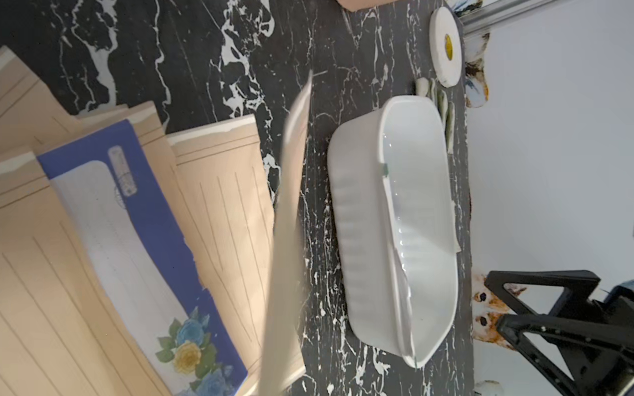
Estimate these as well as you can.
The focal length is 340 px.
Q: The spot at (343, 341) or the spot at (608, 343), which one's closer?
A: The spot at (608, 343).
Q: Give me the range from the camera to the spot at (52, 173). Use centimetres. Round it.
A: Roughly 13 centimetres.
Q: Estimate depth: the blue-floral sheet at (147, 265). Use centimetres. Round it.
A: Roughly 16 centimetres.
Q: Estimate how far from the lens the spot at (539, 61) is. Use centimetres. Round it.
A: Roughly 73 centimetres.
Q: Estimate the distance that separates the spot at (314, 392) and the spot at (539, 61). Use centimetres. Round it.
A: Roughly 72 centimetres.
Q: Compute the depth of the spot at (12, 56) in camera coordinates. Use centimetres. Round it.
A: Roughly 13 centimetres.
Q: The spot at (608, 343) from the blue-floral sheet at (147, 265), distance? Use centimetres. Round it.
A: Roughly 29 centimetres.
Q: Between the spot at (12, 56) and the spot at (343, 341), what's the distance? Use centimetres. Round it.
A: Roughly 33 centimetres.
